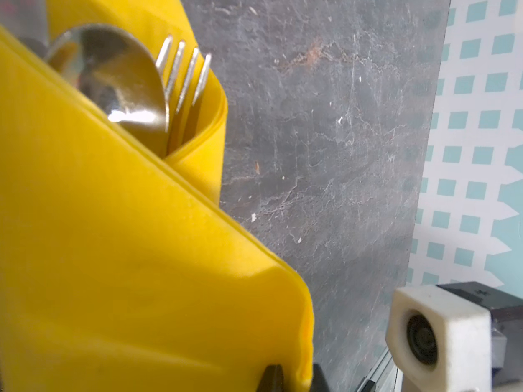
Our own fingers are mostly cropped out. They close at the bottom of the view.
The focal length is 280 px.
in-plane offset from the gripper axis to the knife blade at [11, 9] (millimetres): left: 67 and up: 100
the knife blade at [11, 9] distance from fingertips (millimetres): 123
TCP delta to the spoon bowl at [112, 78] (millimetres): left: 48, up: 86 and forward: 23
